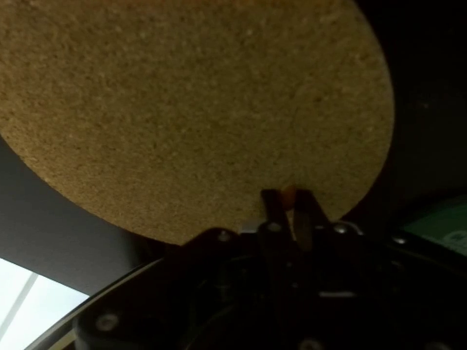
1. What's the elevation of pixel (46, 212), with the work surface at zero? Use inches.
approx. 0.0 in
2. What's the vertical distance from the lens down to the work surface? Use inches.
approx. 4.5 in
